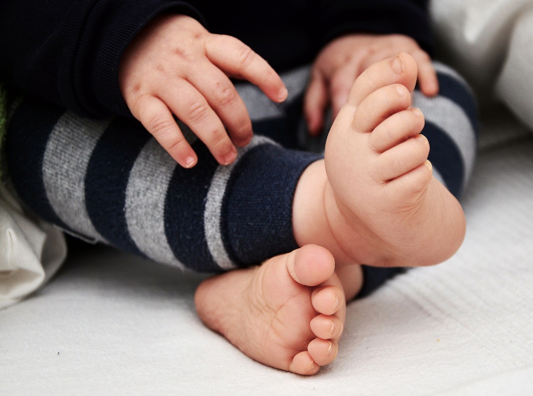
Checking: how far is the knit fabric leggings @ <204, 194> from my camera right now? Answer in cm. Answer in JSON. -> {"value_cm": 42.0}
